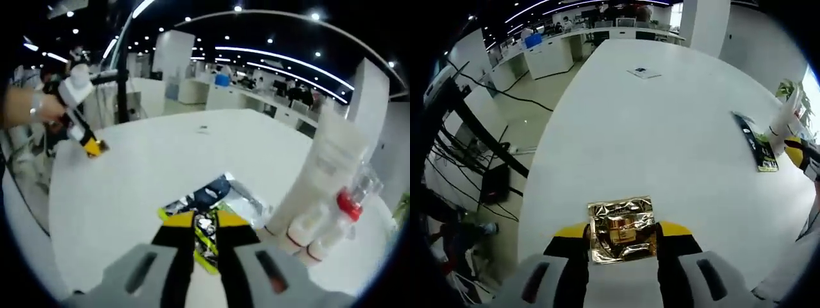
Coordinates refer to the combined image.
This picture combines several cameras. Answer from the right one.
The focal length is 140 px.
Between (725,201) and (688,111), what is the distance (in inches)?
6.24

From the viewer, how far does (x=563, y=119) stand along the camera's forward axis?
0.636ft

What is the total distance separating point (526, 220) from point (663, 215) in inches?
6.02

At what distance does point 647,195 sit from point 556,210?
0.322ft

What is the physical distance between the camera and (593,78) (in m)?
0.265

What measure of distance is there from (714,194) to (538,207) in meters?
0.207

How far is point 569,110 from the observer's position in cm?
20.4

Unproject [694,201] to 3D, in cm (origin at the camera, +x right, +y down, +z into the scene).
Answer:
(8.2, 4.4, 12.9)

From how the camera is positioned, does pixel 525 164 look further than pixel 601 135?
Yes

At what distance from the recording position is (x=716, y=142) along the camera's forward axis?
0.171 meters

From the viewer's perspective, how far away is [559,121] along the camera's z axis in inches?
7.59

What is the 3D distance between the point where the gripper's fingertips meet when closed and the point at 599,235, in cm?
2.9

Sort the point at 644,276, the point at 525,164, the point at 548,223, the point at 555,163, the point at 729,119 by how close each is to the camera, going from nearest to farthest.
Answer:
the point at 644,276 → the point at 548,223 → the point at 555,163 → the point at 729,119 → the point at 525,164

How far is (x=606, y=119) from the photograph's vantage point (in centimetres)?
19.0

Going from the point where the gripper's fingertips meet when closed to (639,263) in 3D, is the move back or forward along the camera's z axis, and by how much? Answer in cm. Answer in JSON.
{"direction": "back", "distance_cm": 2.5}

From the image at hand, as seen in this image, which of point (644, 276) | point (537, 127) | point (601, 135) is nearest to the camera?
point (644, 276)

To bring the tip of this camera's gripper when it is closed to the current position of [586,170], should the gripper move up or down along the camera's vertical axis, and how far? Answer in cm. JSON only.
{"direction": "up", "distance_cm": 4.1}

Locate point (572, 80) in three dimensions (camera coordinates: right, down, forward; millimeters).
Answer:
(-115, -195, 267)

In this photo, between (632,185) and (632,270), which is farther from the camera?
(632,185)

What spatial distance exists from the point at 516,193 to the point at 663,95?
48.52 inches

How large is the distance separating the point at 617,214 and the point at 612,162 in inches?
2.40

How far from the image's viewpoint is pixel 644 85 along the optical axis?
0.243 m

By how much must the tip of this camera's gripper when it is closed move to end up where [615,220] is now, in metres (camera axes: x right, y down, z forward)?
(-0.003, 0.003, -0.011)

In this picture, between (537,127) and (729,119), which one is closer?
(729,119)

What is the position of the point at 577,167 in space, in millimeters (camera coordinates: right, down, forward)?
(-51, 6, 152)

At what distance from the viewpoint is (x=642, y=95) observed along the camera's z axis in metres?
0.224

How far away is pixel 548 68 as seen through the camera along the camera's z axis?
5.927 feet
